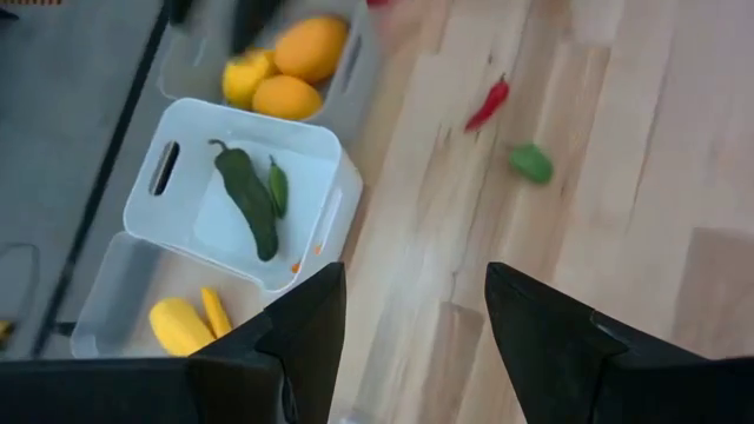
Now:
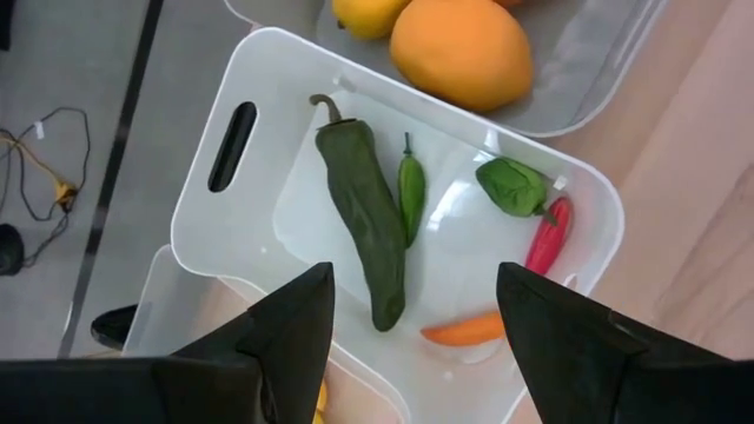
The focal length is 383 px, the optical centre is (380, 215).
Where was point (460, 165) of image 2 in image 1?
[302, 167]
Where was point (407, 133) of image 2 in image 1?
[270, 155]
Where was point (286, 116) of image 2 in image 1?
[200, 154]
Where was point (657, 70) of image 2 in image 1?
[389, 103]
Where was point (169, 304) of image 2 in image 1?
[119, 290]
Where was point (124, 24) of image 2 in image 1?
[83, 164]
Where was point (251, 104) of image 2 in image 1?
[175, 142]
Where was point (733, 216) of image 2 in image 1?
[434, 163]
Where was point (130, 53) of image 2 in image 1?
[87, 188]
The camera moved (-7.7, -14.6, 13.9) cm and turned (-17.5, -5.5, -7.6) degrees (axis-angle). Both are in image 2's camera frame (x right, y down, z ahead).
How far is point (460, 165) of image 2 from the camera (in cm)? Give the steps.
Same point in image 1: (302, 167)
Lens distortion: small
Without the rotation = (302, 167) rotated by (17.5, 5.5, 7.6) degrees = (350, 33)
Parallax in y = 33 − 165 = -132 px
Pixels from centre = 33 − 215 = -182 px
Depth = (focal length × move down − pixels from centre × move ahead) ÷ parallax = (383 × (-14.6) − (-182) × 13.9) ÷ (-132) = (-5591.8 − (-2529.8)) ÷ (-132) = -3062 ÷ (-132) = 23.2 cm
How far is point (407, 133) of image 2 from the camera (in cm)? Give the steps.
Same point in image 1: (270, 155)
Lens distortion: small
Without the rotation = (270, 155) rotated by (17.5, 5.5, 7.6) degrees = (317, 15)
Parallax in y = 15 − 133 = -118 px
Pixels from centre = 15 − 215 = -200 px
Depth = (focal length × move down − pixels from centre × move ahead) ÷ parallax = (383 × (-14.6) − (-200) × 13.9) ÷ (-118) = (-5591.8 − (-2780)) ÷ (-118) = -2811.8 ÷ (-118) = 23.8 cm
